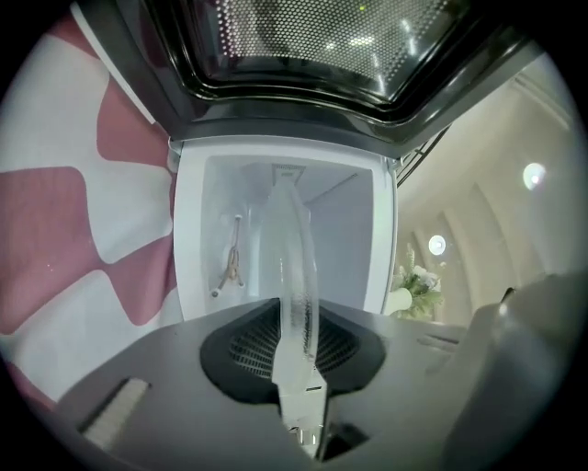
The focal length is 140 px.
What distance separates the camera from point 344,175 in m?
0.16

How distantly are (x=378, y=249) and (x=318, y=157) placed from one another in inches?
4.56

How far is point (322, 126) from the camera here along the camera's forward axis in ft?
0.30

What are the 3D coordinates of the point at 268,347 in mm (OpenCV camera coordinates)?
(-17, 84, 85)

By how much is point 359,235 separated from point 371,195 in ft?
0.16

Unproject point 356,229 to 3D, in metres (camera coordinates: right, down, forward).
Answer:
(0.082, -0.006, 0.166)

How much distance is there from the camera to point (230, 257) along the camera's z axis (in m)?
0.23

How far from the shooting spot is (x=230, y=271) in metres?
0.23

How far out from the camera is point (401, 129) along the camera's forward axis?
0.08 meters

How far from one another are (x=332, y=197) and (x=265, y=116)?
7.21 inches

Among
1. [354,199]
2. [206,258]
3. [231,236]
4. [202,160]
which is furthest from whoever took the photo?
[231,236]

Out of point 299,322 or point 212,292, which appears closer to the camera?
point 299,322

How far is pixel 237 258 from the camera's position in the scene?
0.27 metres

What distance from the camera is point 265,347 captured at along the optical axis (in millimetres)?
83

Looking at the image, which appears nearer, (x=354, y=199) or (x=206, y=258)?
(x=206, y=258)

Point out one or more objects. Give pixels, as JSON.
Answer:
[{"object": "small roller ring", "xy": [232, 264]}, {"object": "clear glass turntable plate", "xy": [293, 276]}]

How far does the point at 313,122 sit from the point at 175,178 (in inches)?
5.95

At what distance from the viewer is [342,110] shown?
77 millimetres
